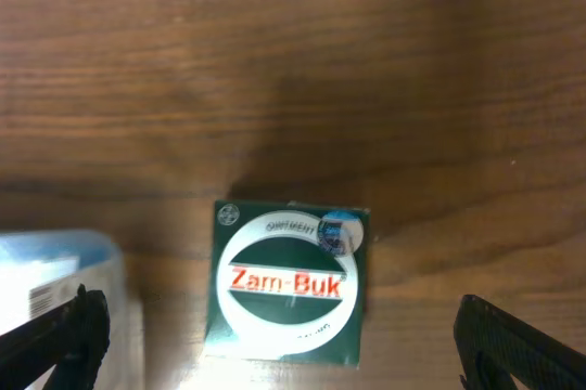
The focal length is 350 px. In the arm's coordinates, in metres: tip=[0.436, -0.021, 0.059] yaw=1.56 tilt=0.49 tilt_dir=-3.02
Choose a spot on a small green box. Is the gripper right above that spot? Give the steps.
Small green box: at (288, 271)
Where the gripper would land: (289, 287)
Offset right in the image ≈ 0.000 m
Offset up in the image ≈ 0.006 m
Image right, in the arm's axes = (cos(yaw), sin(yaw)) = (cos(1.56), sin(1.56)) = (0.011, 1.000)
Image up, in the arm's axes = (-sin(yaw), cos(yaw)) = (-1.000, 0.011)
Move = offset right · image right + offset up · image up = 0.000 · (0.011, 1.000) + 0.006 · (-1.000, 0.011) = (-0.006, 0.000) m
New position = tip + move = (0.436, -0.021) + (-0.006, 0.000) = (0.430, -0.021) m
Distance to move = √((-0.006)² + 0.000²) = 0.006 m
Lined up (within 0.02 m)? 0.006 < 0.02, so yes
